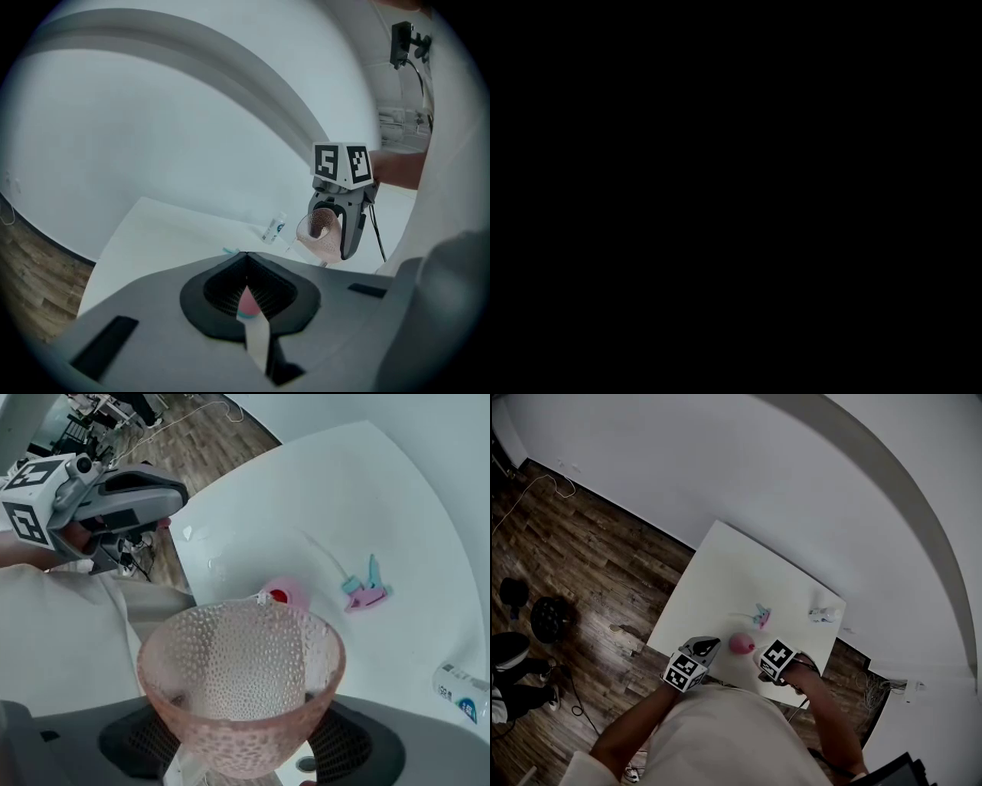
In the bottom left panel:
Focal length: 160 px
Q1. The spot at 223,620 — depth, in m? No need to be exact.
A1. around 0.09m

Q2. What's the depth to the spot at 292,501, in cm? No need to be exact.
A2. around 31cm

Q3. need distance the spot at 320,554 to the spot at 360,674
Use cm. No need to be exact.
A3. around 24cm

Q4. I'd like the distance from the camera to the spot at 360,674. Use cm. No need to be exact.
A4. around 24cm

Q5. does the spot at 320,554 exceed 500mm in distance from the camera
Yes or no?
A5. no

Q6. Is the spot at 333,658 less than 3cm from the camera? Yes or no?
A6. no

